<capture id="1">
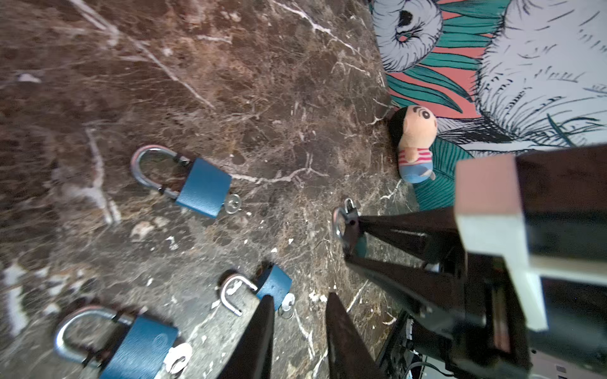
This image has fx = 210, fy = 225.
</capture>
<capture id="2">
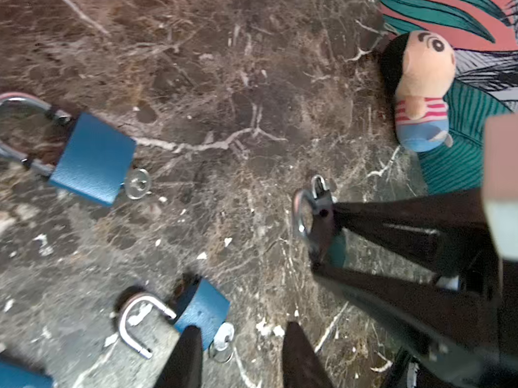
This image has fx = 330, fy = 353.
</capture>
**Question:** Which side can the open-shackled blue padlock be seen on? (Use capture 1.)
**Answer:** left

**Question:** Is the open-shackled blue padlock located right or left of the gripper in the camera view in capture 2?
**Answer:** left

